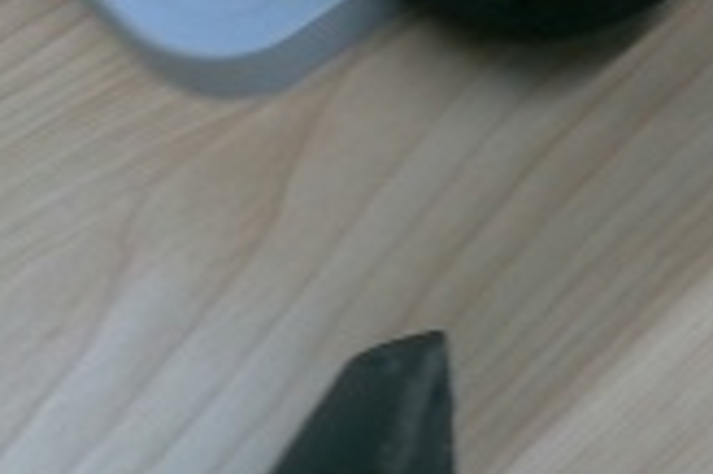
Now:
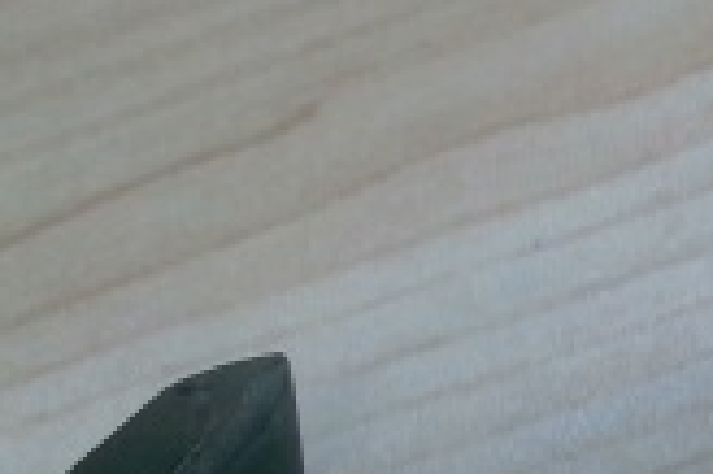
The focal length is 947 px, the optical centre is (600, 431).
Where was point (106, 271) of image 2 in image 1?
out of view
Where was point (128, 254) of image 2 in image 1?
out of view
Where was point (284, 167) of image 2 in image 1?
out of view
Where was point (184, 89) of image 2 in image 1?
out of view
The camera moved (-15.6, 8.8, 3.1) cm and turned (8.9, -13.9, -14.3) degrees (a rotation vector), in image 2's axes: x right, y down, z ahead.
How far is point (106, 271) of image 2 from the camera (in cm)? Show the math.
In image 1: out of view, so can't triangulate
Depth by eye ≈ 12.0 cm
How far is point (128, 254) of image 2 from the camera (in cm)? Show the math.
In image 1: out of view, so can't triangulate
Depth by eye ≈ 12.1 cm
